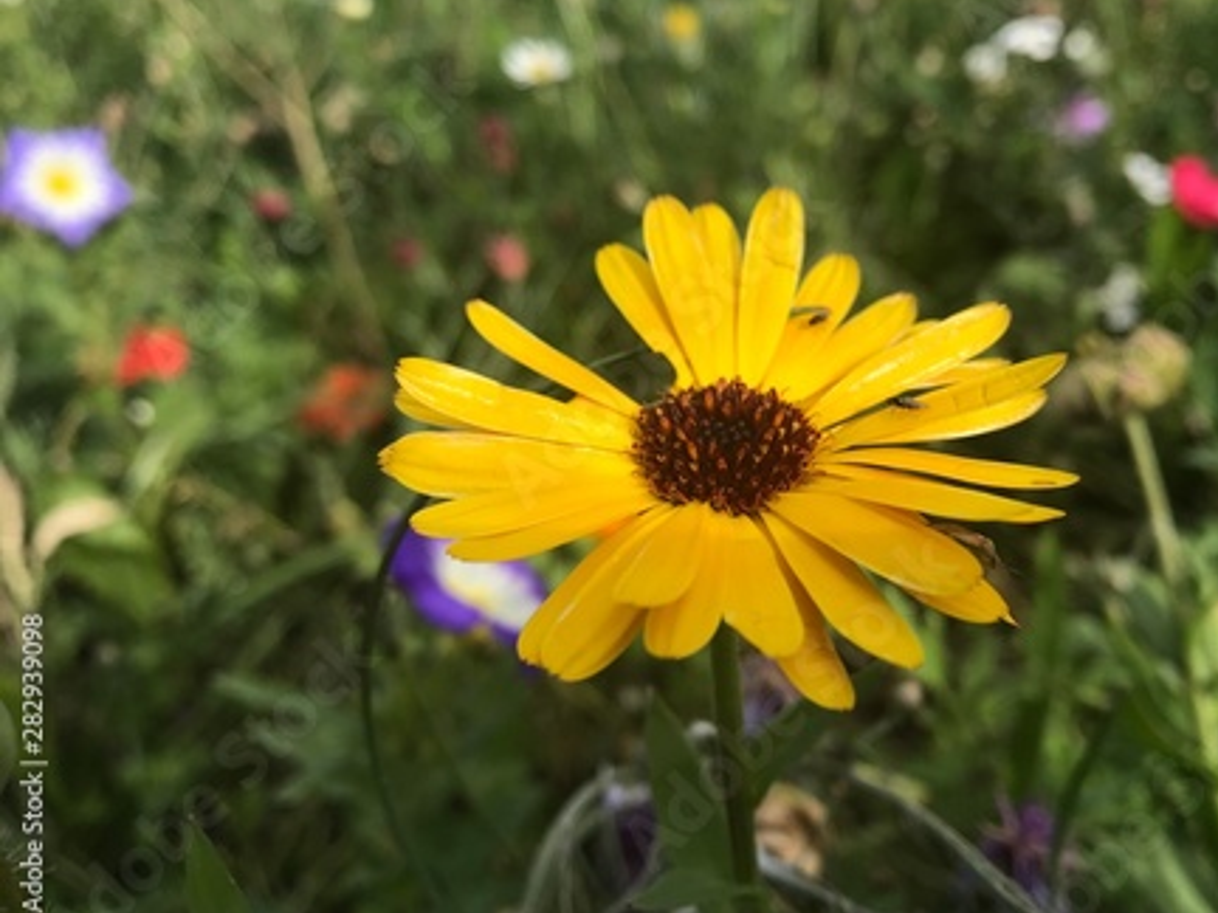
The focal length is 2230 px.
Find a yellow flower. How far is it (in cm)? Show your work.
Pixel: (734, 455)
Opposite edges: (384, 466), (1072, 477)
Apparent span = √((1072 - 384)² + (477 - 466)²) = 688 px
True span ≈ 6.1 cm
Depth = focal length × true span / apparent span = 2230 × 6.1 / 688 = 19.8 cm
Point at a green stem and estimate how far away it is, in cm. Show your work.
Pixel: (1154, 497)
Opposite edges: (1132, 412), (1179, 584)
Apparent span = √((1179 - 1132)² + (584 - 412)²) = 178 px
True span ≈ 2.4 cm
Depth = focal length × true span / apparent span = 2230 × 2.4 / 178 = 30.1 cm
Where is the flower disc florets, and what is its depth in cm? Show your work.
Pixel: (723, 446)
Opposite edges: (632, 449), (816, 446)
Apparent span = √((816 - 632)² + (449 - 446)²) = 184 px
True span ≈ 1.7 cm
Depth = focal length × true span / apparent span = 2230 × 1.7 / 184 = 20.6 cm
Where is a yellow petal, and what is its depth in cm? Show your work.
Pixel: (957, 466)
Opposite edges: (830, 455), (1075, 483)
Apparent span = √((1075 - 830)² + (483 - 455)²) = 247 px
True span ≈ 2.1 cm
Depth = focal length × true span / apparent span = 2230 × 2.1 / 247 = 19.0 cm
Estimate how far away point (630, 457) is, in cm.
20.5
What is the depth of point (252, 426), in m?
0.39
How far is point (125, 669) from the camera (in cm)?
34.3
